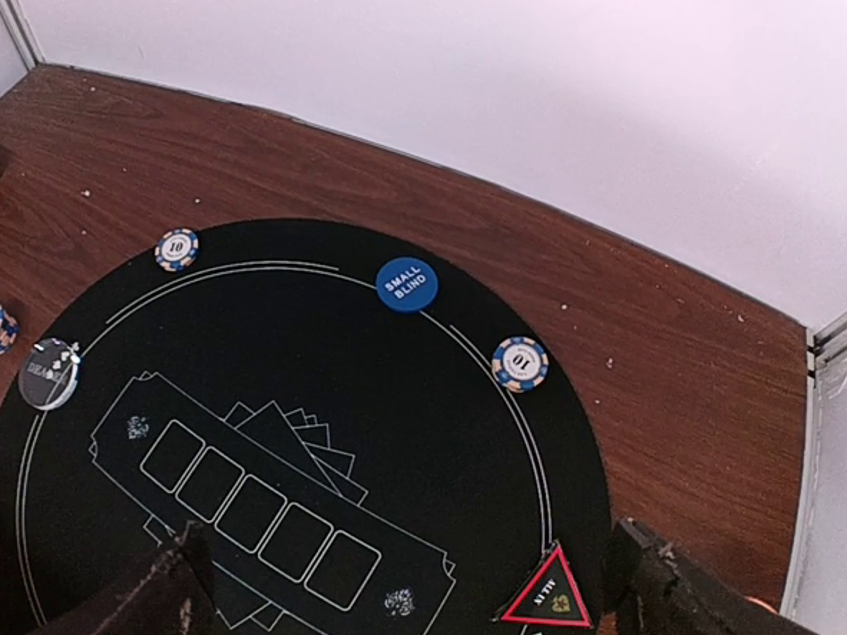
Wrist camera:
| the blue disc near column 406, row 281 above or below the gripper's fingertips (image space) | above |
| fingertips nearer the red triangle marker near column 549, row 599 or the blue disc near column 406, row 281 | the red triangle marker |
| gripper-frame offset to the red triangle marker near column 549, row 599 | right by 8.9 cm / down by 19.1 cm / forward by 9.8 cm |
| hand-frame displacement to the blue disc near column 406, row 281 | left by 0.2 cm / down by 5.4 cm / forward by 29.2 cm |
